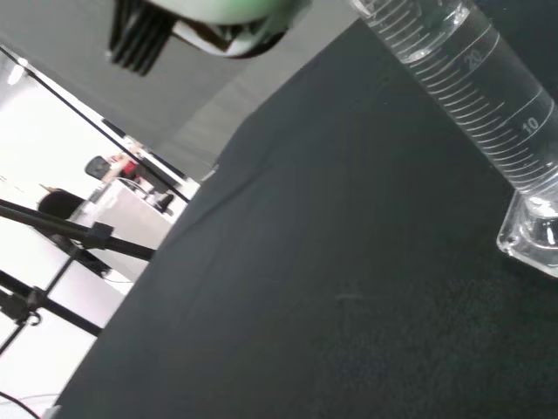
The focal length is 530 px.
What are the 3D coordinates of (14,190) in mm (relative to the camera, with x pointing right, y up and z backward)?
(-3495, 258, -7041)

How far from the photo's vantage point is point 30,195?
7.10 m

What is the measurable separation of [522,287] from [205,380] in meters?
0.21

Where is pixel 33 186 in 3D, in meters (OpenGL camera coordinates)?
(-3.281, 0.319, -7.116)

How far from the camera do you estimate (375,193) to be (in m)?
0.33

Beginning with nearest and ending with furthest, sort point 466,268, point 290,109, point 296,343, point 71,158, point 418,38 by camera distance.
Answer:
point 418,38 → point 466,268 → point 296,343 → point 290,109 → point 71,158

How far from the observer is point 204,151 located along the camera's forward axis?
78.07 inches

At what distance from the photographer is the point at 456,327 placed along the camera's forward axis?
19.9 centimetres

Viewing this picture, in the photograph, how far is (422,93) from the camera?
0.38 meters

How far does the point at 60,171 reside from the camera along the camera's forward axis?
23.617ft

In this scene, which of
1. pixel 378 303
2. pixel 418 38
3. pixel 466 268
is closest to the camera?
pixel 418 38

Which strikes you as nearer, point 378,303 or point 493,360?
point 493,360

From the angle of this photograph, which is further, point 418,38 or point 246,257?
point 246,257

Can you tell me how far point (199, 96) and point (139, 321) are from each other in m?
1.38

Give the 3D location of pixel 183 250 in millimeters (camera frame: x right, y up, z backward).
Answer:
(-116, -47, -630)

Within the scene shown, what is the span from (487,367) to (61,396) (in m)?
0.55

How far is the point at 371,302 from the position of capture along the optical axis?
25.3 cm

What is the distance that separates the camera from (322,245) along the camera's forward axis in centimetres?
33.9

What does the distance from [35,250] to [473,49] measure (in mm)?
2751

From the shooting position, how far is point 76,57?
1.80 m

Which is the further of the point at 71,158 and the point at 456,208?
the point at 71,158

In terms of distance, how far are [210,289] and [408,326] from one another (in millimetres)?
260

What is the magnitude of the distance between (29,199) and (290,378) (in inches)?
298.54
